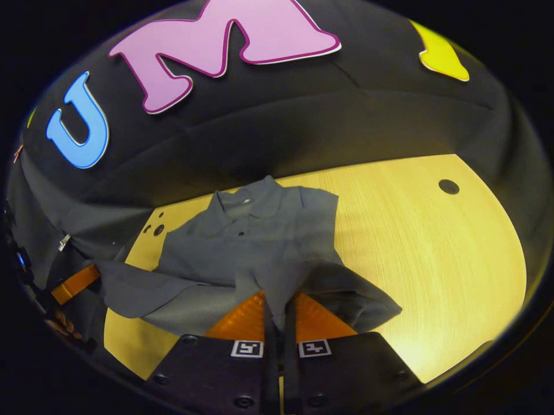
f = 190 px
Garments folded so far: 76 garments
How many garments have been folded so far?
So far, 76 garments have been folded.
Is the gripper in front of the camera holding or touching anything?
Yes, its orange-tipped fingers appear to be touching or gripping the dark grey fabric.
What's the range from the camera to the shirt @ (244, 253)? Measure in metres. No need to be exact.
0.33 meters
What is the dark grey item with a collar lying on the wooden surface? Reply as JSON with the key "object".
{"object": "shirt"}
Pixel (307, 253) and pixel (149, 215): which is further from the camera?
pixel (149, 215)
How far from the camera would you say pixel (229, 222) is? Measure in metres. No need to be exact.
0.42 meters
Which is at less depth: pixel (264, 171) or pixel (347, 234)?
pixel (347, 234)
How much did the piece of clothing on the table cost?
Can't tell from the photo.
